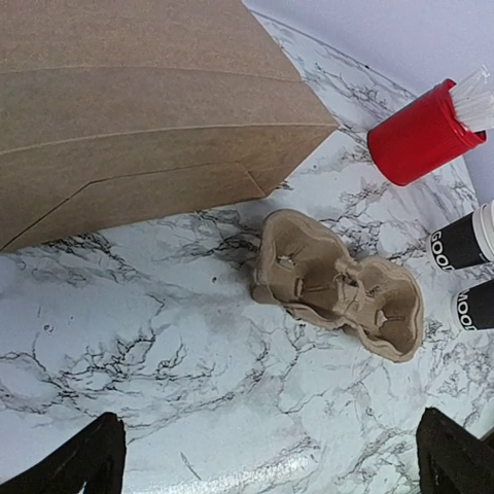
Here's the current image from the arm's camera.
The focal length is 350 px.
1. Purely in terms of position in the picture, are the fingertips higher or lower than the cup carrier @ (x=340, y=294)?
Lower.
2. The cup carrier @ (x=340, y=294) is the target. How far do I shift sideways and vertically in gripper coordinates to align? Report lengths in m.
0.07 to the right, 0.08 down
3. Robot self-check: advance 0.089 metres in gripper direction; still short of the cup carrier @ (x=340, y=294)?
Yep.
